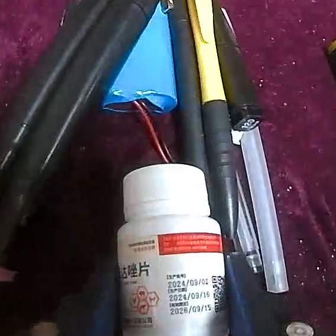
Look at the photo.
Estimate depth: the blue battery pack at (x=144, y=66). 14 centimetres.
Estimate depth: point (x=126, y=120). 15 centimetres.
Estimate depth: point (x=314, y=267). 14 centimetres.
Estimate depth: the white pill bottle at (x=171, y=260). 10 centimetres.
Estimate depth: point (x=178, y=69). 15 centimetres.
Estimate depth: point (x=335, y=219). 16 centimetres.
